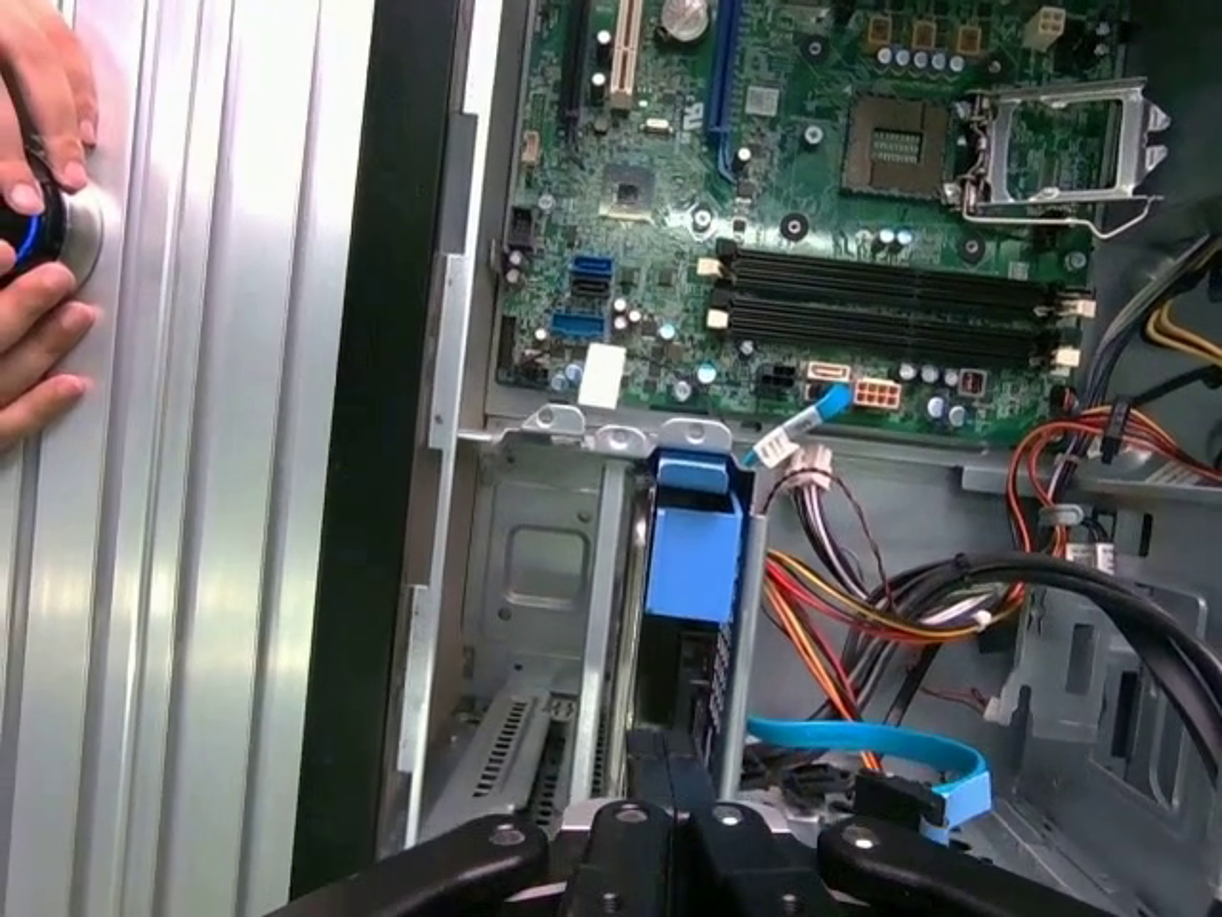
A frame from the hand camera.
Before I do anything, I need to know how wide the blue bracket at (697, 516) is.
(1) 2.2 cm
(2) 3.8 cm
1
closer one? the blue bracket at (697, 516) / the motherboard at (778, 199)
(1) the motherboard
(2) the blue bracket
2
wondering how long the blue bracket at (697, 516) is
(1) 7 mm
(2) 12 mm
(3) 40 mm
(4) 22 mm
3
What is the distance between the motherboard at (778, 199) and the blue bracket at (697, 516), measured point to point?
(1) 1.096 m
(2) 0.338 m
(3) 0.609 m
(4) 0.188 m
4
